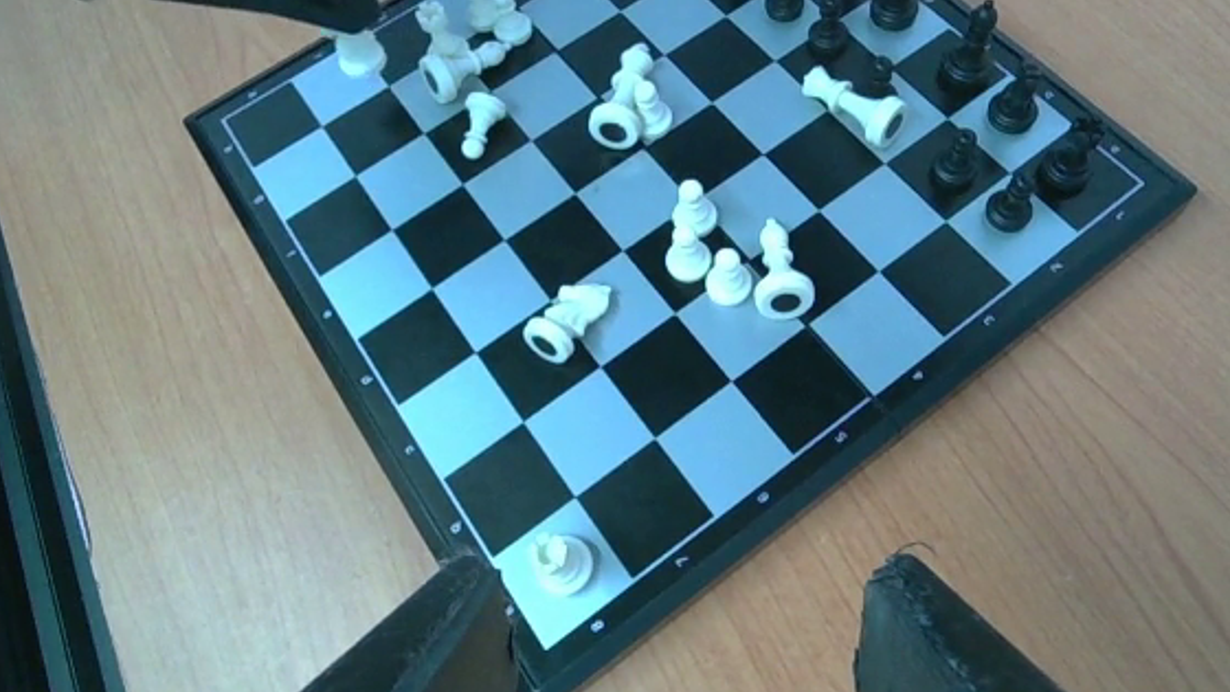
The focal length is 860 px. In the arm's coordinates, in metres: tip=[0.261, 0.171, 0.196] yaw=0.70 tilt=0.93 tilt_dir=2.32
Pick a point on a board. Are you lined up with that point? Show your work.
Board: at (699, 420)
Going straight down, the gripper lands at: (726, 688)
Error right in the image ~ -0.008 m
Error up in the image ~ 0.080 m
Image right, in the arm's axes = (cos(yaw), sin(yaw)) = (cos(0.70), sin(0.70)) = (0.765, 0.644)
Image up, in the arm's axes = (-sin(yaw), cos(yaw)) = (-0.644, 0.765)
Move = error right * image right + error up * image up = -0.008 * (0.765, 0.644) + 0.080 * (-0.644, 0.765) = (-0.058, 0.056) m
Goal = tip + move = (0.261, 0.171) + (-0.058, 0.056) = (0.203, 0.227) m
Length of the move = sqrt((-0.058)**2 + 0.056**2) = 0.081 m
Lined up (within 0.02 m)? 0.081 >= 0.02, so no
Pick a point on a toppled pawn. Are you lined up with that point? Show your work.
Toppled pawn: at (552, 332)
Going straight down, the gripper lands at: (726, 688)
Error right in the image ~ -0.054 m
Error up in the image ~ 0.105 m
Image right, in the arm's axes = (cos(yaw), sin(yaw)) = (cos(0.70), sin(0.70)) = (0.765, 0.644)
Image up, in the arm's axes = (-sin(yaw), cos(yaw)) = (-0.644, 0.765)
Move = error right * image right + error up * image up = -0.054 * (0.765, 0.644) + 0.105 * (-0.644, 0.765) = (-0.109, 0.046) m
Goal = tip + move = (0.261, 0.171) + (-0.109, 0.046) = (0.152, 0.217) m
Length of the move = sqrt((-0.109)**2 + 0.046**2) = 0.118 m
Lined up (within 0.02 m)? 0.118 >= 0.02, so no
